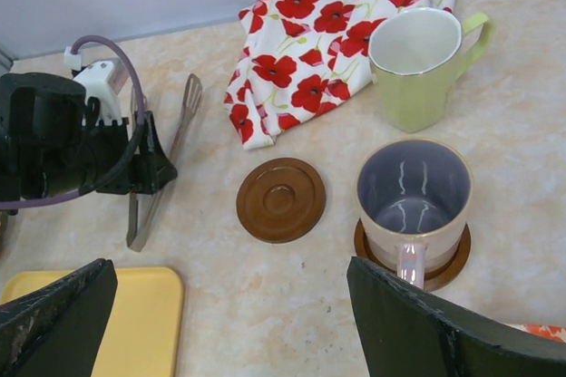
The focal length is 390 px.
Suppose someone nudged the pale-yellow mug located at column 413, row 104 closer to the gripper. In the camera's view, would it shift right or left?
left

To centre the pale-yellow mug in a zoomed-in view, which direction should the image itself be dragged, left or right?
left

